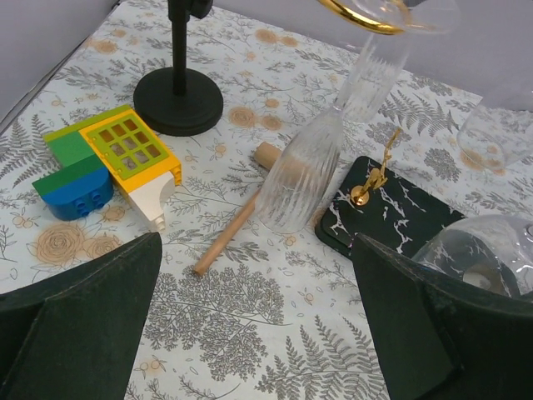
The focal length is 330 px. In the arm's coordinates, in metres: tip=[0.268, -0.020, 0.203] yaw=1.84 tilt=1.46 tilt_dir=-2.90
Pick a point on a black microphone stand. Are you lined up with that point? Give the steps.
Black microphone stand: pixel (178, 100)
Where the gripper would land if lowered straight down: (212, 329)
Offset right in the image ≈ -0.070 m
Offset up in the image ≈ 0.268 m
Image right, in the arm's axes = (cos(yaw), sin(yaw)) = (cos(1.84), sin(1.84)) = (-0.266, 0.964)
Image up, in the arm's axes = (-sin(yaw), cos(yaw)) = (-0.964, -0.266)
Move = offset right × image right + offset up × image up = -0.070 × (-0.266, 0.964) + 0.268 × (-0.964, -0.266) = (-0.240, -0.139) m
Target = tip + move = (0.268, -0.020) + (-0.240, -0.139) = (0.028, -0.159) m
Length of the move = √((-0.240)² + (-0.139)²) = 0.277 m
Lined up (within 0.02 m)? 0.277 ≥ 0.02, so no
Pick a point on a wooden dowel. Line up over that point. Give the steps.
Wooden dowel: pixel (236, 222)
Where the gripper would land if lowered straight down: (212, 329)
Offset right in the image ≈ 0.014 m
Offset up in the image ≈ 0.107 m
Image right, in the arm's axes = (cos(yaw), sin(yaw)) = (cos(1.84), sin(1.84)) = (-0.266, 0.964)
Image up, in the arm's axes = (-sin(yaw), cos(yaw)) = (-0.964, -0.266)
Move = offset right × image right + offset up × image up = 0.014 × (-0.266, 0.964) + 0.107 × (-0.964, -0.266) = (-0.107, -0.015) m
Target = tip + move = (0.268, -0.020) + (-0.107, -0.015) = (0.161, -0.035) m
Length of the move = √((-0.107)² + (-0.015)²) = 0.108 m
Lined up before moving (within 0.02 m)? 0.108 ≥ 0.02, so no
